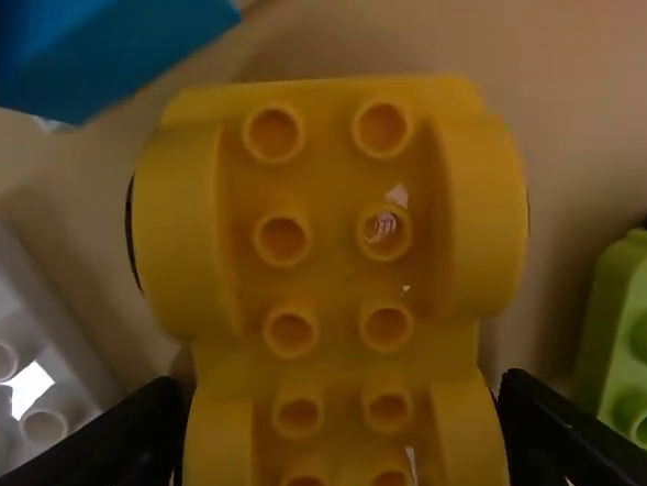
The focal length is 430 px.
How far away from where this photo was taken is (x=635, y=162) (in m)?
0.092

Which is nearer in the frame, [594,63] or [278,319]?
[278,319]

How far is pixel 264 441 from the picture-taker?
0.073 m

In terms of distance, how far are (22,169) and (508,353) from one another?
4.44 inches

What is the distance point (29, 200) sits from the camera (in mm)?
88

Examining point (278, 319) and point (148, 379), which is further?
point (148, 379)

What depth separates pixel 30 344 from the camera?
0.273 feet

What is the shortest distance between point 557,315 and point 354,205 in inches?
2.60

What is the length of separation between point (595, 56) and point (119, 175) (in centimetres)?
10.1

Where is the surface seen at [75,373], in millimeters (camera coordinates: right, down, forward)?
(-49, 26, 86)

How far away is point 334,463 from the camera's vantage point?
0.074 metres

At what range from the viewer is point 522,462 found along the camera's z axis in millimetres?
83

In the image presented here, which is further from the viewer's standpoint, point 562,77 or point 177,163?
point 562,77

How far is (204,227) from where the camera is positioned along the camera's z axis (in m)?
0.058

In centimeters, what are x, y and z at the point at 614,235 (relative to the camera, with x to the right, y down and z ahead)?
(6.7, -0.2, 9.5)

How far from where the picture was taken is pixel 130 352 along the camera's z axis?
0.318 feet

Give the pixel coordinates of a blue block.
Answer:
(99, 40)

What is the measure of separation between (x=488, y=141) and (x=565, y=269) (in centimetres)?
5.4
